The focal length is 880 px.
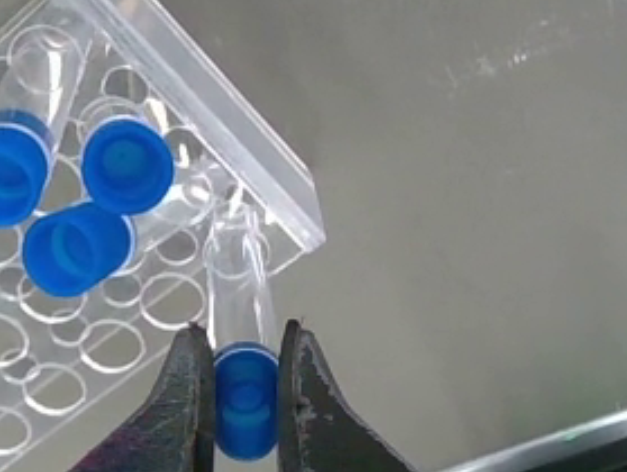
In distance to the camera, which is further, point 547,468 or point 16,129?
point 547,468

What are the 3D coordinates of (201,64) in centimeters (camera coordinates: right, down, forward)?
(-2.6, -3.9, 20.2)

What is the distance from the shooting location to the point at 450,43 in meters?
0.209

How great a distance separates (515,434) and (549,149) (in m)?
0.094

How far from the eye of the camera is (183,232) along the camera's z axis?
0.681 feet

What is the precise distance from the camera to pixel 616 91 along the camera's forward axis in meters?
0.218

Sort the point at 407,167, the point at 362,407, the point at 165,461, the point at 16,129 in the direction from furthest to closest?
the point at 362,407
the point at 407,167
the point at 16,129
the point at 165,461

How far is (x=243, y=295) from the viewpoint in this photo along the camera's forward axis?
0.510 ft

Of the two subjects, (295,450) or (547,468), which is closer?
(295,450)

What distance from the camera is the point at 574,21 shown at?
0.685 feet

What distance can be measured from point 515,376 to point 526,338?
1.4 centimetres

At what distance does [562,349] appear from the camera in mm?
256

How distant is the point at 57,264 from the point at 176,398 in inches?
1.94

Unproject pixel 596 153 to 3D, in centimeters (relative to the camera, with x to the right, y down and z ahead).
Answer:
(7.2, -2.1, 22.6)

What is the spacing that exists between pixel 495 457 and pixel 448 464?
0.048 ft

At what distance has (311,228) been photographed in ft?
0.706

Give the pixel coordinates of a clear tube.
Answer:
[239, 270]

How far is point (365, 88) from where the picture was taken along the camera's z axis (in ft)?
0.696
